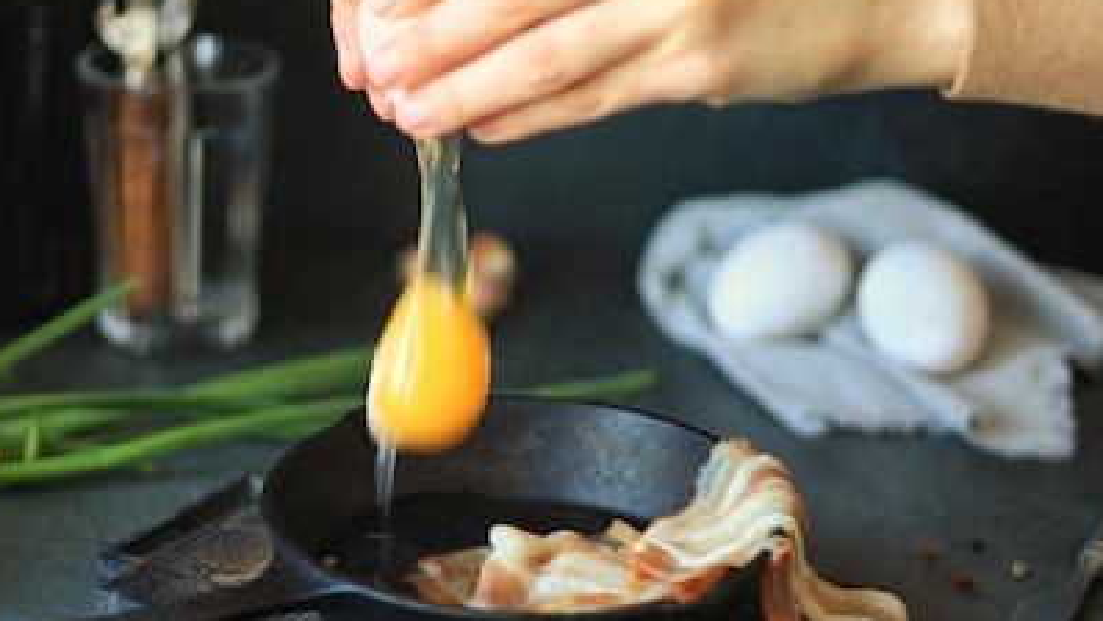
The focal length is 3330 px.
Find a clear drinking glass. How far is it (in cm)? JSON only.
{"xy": [181, 192], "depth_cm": 134.2}
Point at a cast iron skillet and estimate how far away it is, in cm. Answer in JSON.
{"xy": [433, 519], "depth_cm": 113.6}
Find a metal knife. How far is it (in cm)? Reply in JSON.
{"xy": [1090, 569], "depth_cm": 115.4}
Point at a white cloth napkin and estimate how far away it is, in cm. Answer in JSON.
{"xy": [888, 386], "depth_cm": 131.3}
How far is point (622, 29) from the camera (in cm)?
100.0
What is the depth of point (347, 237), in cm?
149.1
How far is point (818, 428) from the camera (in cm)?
128.2
